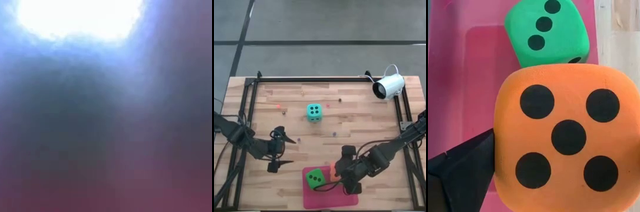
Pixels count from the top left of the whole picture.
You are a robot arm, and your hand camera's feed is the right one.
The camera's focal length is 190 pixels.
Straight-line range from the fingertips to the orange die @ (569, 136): 1.3 cm.
